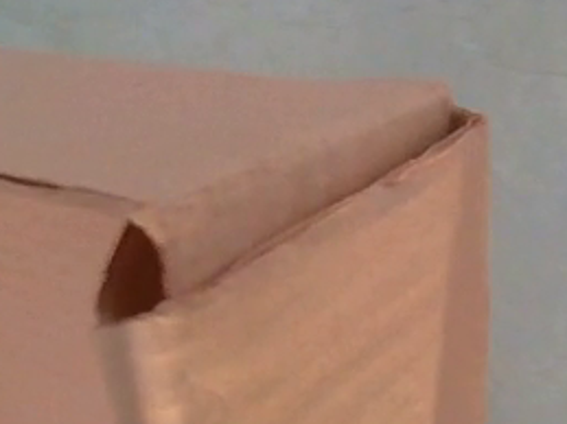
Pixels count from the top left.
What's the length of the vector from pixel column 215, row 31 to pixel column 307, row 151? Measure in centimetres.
I get 26.7 centimetres.
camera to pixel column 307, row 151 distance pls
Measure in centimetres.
6.8 centimetres, roughly.
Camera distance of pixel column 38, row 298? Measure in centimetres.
Approximately 15.3 centimetres.
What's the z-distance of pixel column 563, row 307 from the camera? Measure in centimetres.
Pixel column 563, row 307 sits about 28.1 centimetres away.
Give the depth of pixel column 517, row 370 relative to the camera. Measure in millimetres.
279 millimetres from the camera.
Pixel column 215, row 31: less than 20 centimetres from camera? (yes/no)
no
